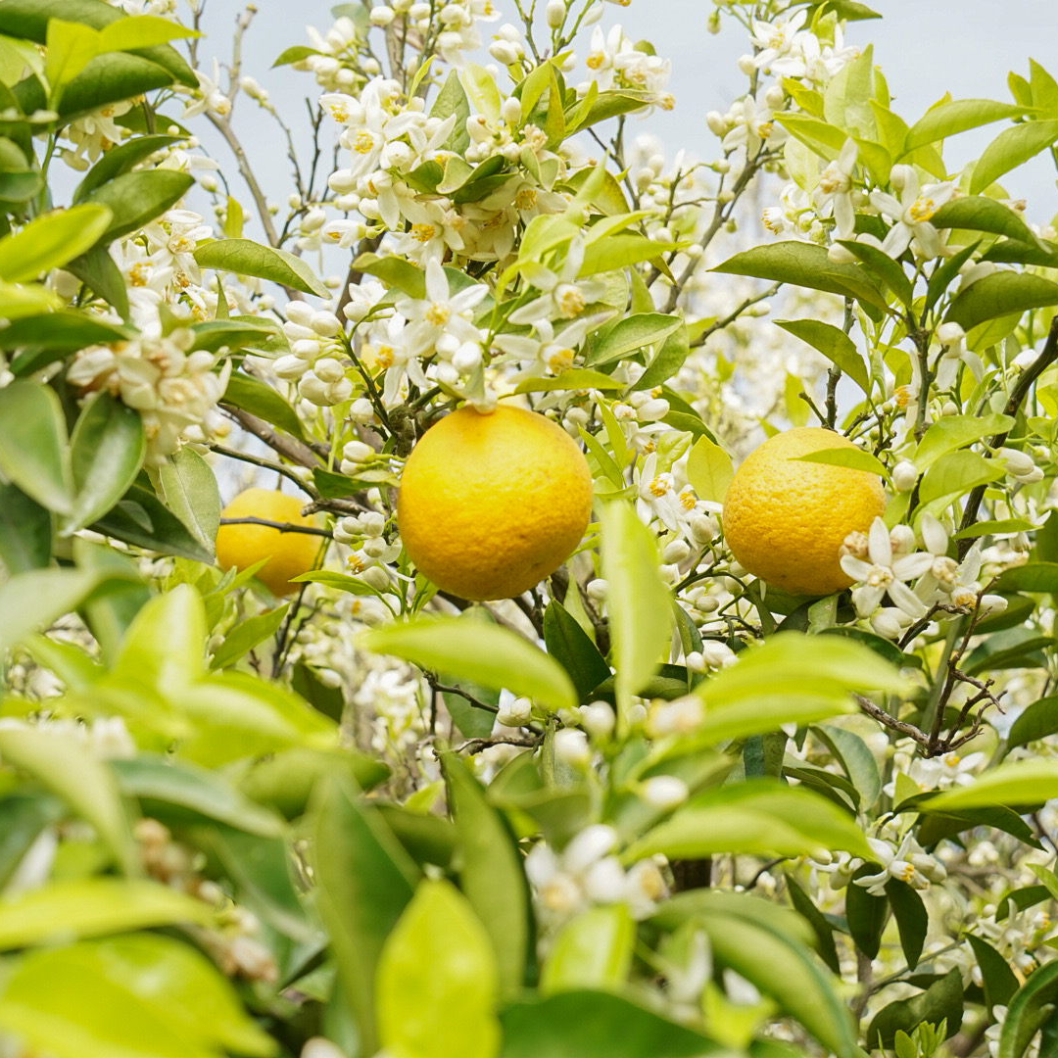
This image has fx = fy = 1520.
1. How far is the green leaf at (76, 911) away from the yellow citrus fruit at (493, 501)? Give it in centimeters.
35.0 centimeters
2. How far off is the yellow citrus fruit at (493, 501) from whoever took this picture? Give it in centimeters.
71.9 centimeters
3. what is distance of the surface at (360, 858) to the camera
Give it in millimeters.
478 millimeters
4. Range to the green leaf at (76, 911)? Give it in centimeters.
40.9 centimeters
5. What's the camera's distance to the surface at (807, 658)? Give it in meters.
0.500 meters
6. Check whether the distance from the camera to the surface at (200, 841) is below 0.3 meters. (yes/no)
no
